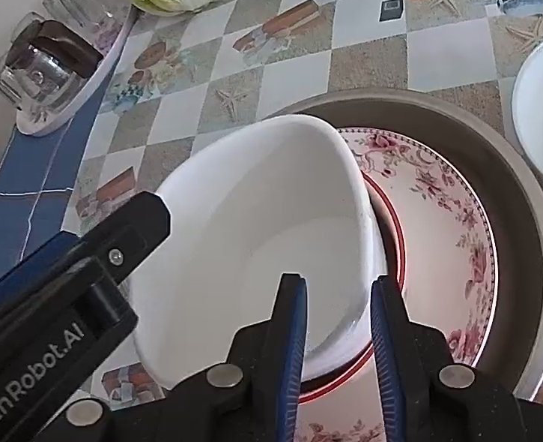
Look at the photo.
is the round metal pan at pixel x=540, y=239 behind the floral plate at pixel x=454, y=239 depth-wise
no
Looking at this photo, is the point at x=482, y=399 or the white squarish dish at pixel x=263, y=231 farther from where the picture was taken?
the white squarish dish at pixel x=263, y=231
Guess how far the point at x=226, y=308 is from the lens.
19.5 centimetres
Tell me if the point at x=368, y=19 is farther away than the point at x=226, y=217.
yes
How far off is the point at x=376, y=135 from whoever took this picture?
25.0 centimetres
